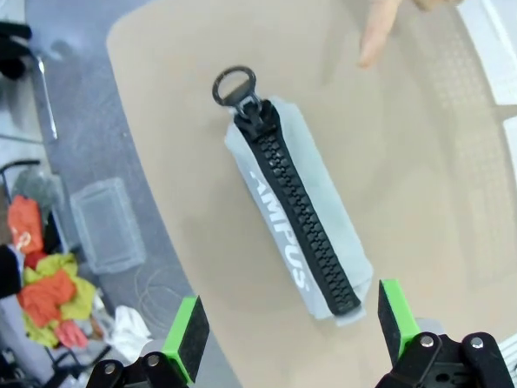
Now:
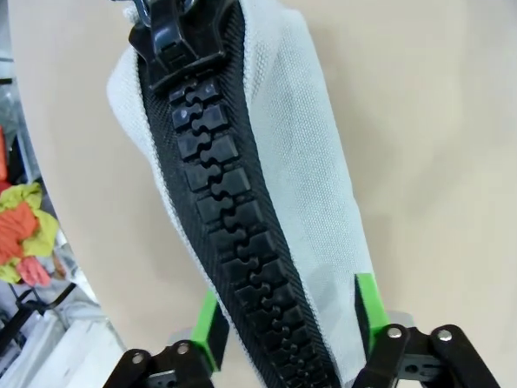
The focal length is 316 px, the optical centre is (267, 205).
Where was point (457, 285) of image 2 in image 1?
[410, 240]
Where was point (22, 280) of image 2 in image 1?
[59, 343]
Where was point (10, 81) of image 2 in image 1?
[38, 162]
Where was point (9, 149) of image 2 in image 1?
[46, 222]
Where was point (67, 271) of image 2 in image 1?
[105, 332]
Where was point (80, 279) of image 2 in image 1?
[116, 341]
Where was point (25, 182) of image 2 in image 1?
[61, 252]
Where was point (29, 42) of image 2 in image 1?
[139, 123]
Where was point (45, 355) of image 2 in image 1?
out of view
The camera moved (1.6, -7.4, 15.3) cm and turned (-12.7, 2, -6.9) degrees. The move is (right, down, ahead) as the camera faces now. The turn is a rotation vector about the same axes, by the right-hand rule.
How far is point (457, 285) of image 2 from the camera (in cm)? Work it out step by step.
In image 1: (410, 240)
Lens distortion: too large to triangulate
Depth ≈ 19.2 cm
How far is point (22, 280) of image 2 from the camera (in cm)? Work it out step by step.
In image 1: (59, 343)
Lens distortion: too large to triangulate
Depth ≈ 114.9 cm
